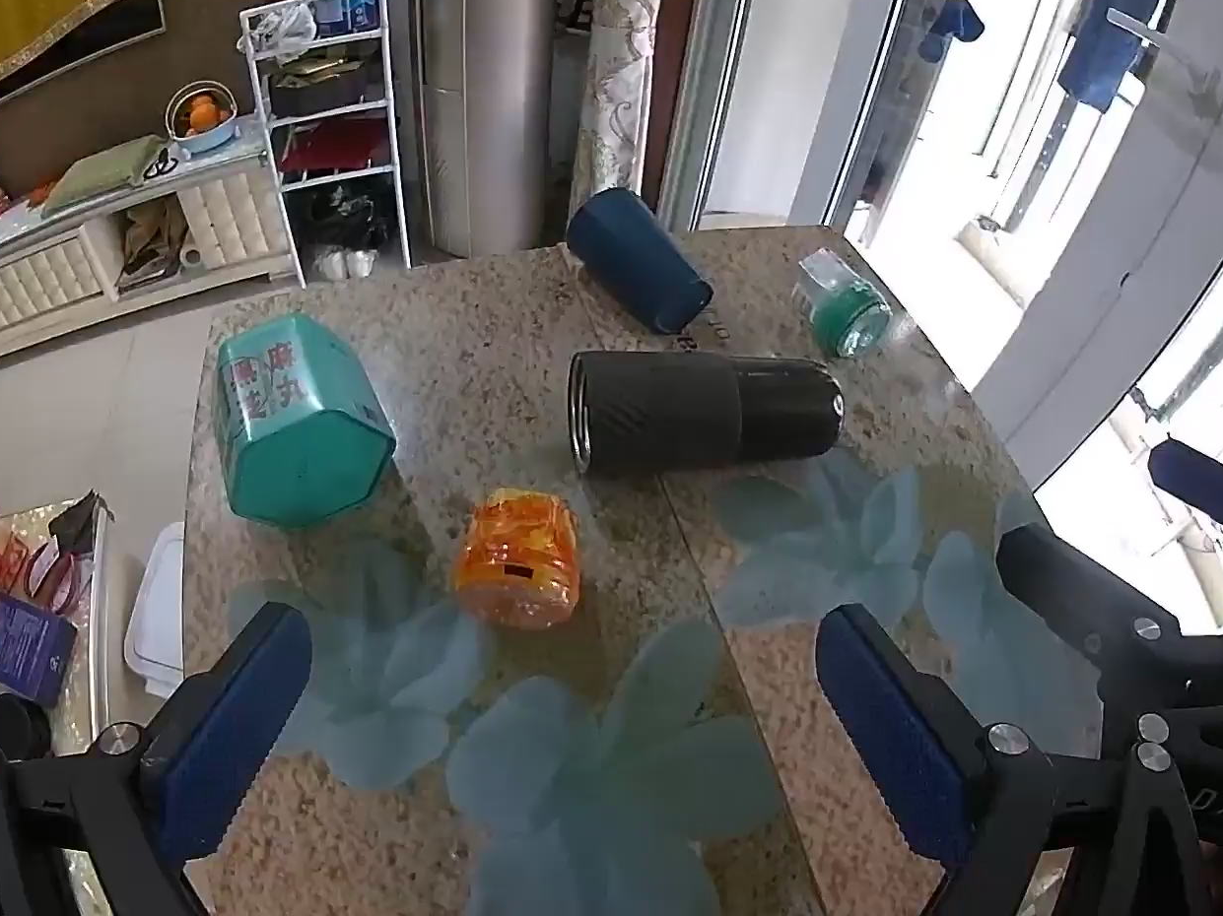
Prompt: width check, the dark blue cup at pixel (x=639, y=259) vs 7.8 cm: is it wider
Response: No

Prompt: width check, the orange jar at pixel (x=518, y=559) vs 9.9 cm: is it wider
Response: No

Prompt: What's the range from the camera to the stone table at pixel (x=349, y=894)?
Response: About 20.5 cm

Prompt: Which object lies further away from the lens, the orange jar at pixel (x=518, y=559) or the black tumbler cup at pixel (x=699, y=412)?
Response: The black tumbler cup

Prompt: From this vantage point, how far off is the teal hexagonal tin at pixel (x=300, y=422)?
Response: About 25.6 cm

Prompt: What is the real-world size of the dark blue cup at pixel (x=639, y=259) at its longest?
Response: About 11.6 cm

